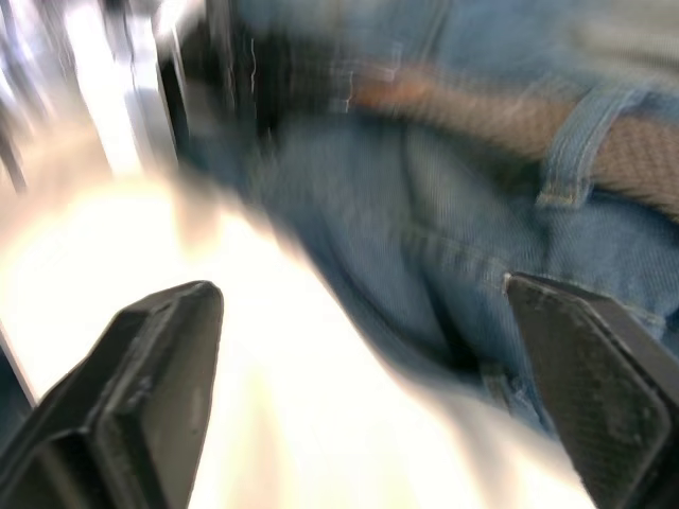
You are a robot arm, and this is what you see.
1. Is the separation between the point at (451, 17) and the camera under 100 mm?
no
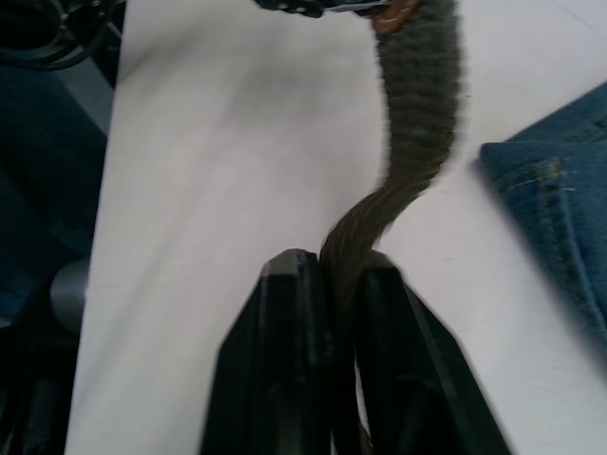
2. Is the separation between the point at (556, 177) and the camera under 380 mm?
yes
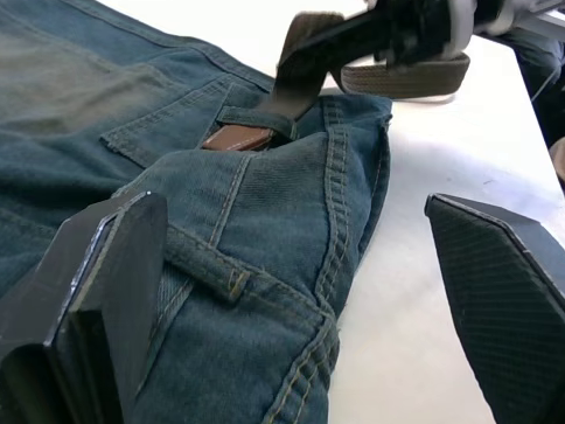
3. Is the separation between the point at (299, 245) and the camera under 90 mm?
no
